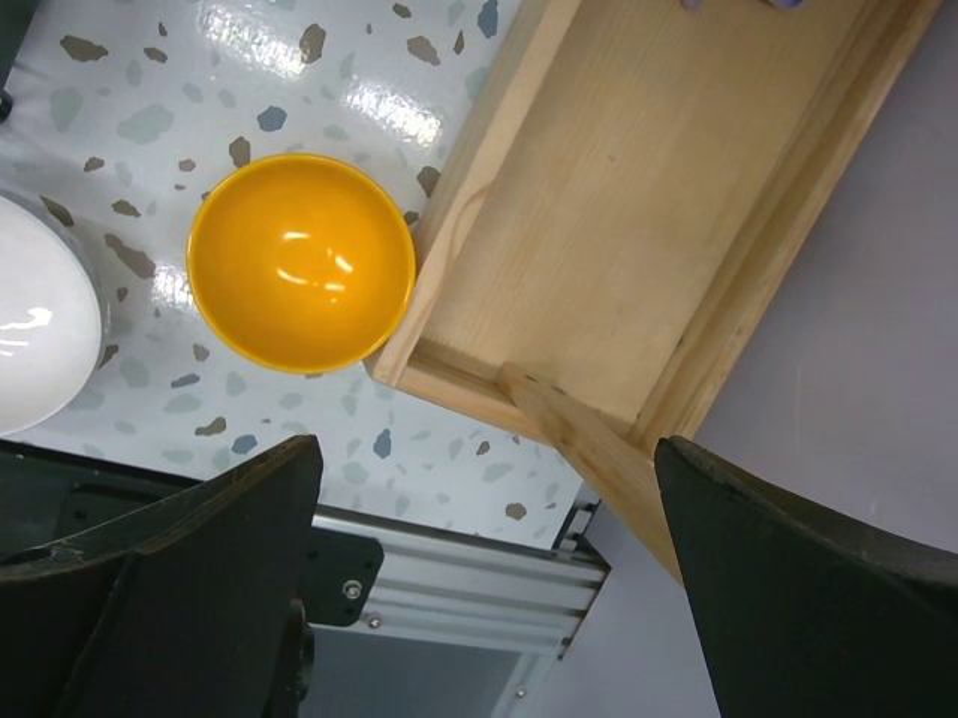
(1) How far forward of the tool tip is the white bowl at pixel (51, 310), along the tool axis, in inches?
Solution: 6 inches
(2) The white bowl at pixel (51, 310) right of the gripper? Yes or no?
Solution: No
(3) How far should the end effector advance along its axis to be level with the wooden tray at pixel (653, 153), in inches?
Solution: 11 inches
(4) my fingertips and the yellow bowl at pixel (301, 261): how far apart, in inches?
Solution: 9 inches
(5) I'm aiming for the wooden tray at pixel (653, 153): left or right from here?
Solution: Right
